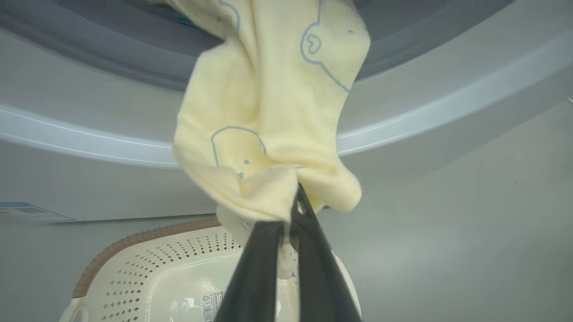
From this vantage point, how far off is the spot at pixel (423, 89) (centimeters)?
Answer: 17.9 centimetres
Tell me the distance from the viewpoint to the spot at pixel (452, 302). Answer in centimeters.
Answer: 47.6 centimetres
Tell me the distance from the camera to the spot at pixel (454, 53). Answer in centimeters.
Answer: 15.1 centimetres
